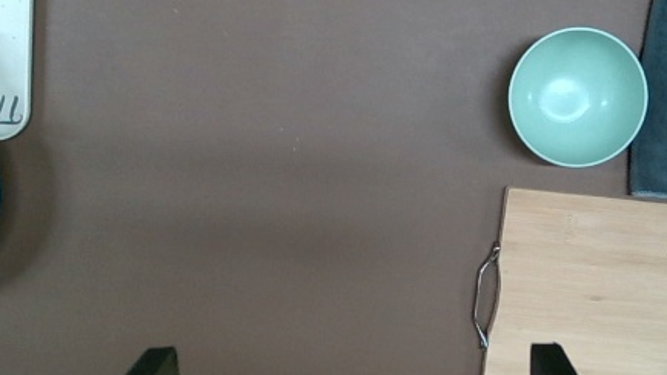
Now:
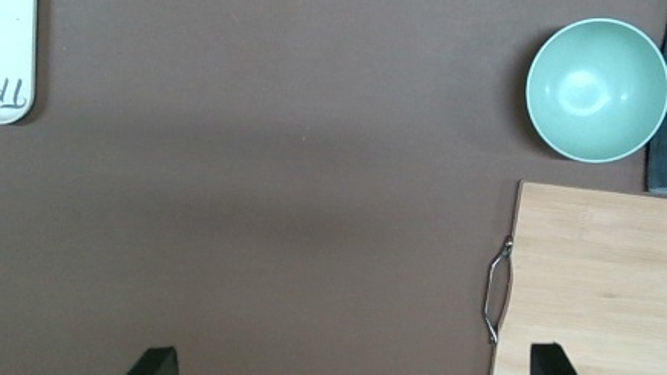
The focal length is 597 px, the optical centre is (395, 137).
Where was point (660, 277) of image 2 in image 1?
[645, 279]
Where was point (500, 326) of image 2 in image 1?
[489, 331]
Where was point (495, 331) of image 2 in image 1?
[485, 335]
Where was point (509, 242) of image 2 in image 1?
[496, 247]
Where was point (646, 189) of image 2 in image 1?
[628, 193]
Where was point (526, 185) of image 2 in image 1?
[512, 191]
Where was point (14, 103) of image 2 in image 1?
[10, 120]
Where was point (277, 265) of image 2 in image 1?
[269, 274]
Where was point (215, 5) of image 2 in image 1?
[206, 21]
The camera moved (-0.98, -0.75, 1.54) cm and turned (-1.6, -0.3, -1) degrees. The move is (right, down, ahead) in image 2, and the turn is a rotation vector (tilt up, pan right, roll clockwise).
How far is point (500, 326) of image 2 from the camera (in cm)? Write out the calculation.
Same point in image 1: (489, 331)
Lens distortion: small
With the camera's turn undone = (489, 331) rotated by (1.6, 0.3, 1) degrees = (488, 314)
Shift in x = 488 - 500 = -12 px
Pixels from centre = 488 - 395 = 93 px
Depth = (focal length * move right - pixels from centre * move ahead) / shift = (597 * (-0.98) - 93 * 1.54) / (-12) = (-585.06 - 143.22) / (-12) = -728.28 / (-12) = 60.7 cm
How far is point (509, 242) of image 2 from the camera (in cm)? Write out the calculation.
Same point in image 1: (496, 247)
Lens distortion: small
With the camera's turn undone = (496, 247) rotated by (1.6, 0.3, 1) degrees = (497, 232)
Shift in x = 497 - 509 = -12 px
Pixels from centre = 497 - 395 = 102 px
Depth = (focal length * move right - pixels from centre * move ahead) / shift = (597 * (-0.98) - 102 * 1.54) / (-12) = (-585.06 - 157.08) / (-12) = -742.14 / (-12) = 61.8 cm
